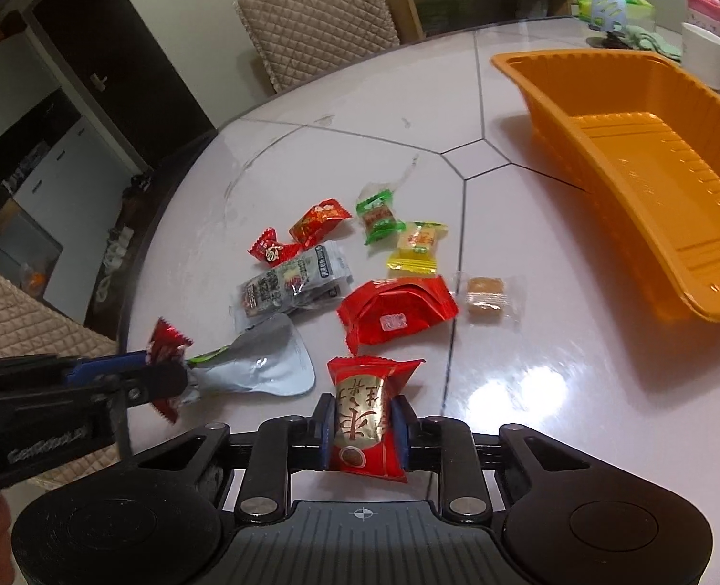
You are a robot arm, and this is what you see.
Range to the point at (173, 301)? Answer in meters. 0.303 meters
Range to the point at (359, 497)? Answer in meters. 0.163 meters
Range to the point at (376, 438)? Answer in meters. 0.118 meters
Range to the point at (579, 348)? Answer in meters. 0.168 meters
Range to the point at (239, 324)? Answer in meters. 0.229 meters
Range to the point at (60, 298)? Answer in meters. 1.471 meters
